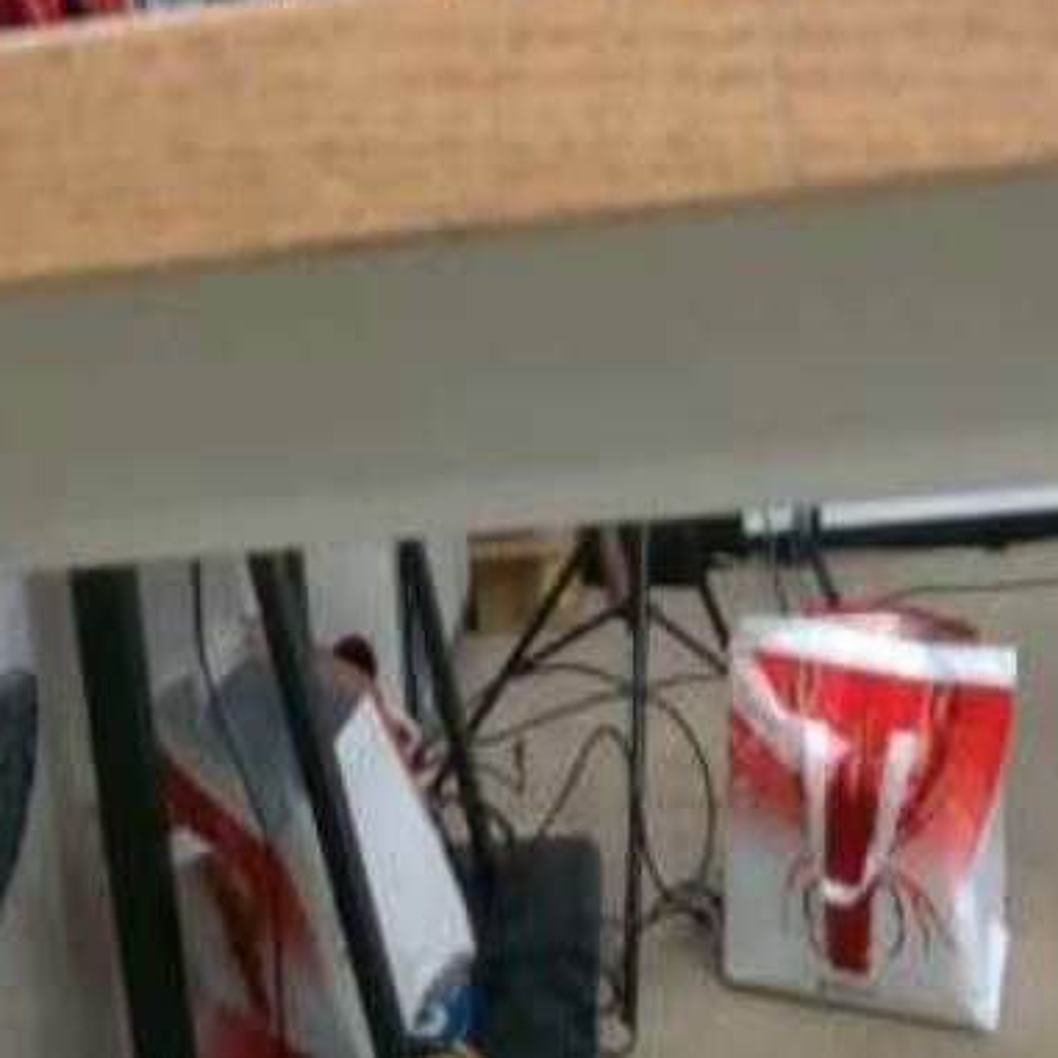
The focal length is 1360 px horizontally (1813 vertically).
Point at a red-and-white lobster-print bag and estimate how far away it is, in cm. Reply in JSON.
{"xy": [870, 717], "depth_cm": 136.3}
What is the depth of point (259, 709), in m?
1.151
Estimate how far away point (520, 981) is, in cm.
139.7
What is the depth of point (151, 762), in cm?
105.4
